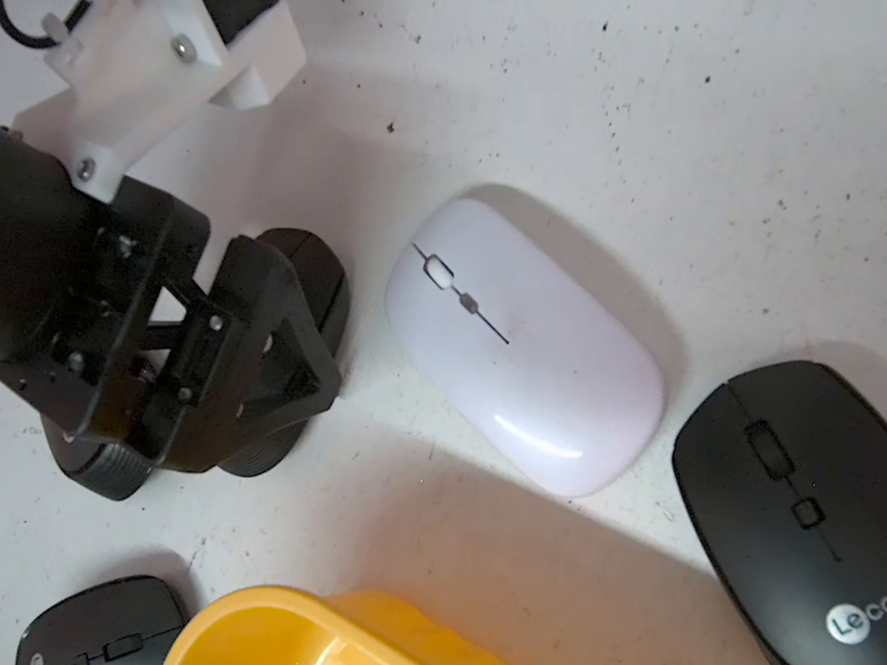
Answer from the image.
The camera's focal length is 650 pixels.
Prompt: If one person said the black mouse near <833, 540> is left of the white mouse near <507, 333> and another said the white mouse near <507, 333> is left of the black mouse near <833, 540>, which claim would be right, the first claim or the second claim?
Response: the second claim

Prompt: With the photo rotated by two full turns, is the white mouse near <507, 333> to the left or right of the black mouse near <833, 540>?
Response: left

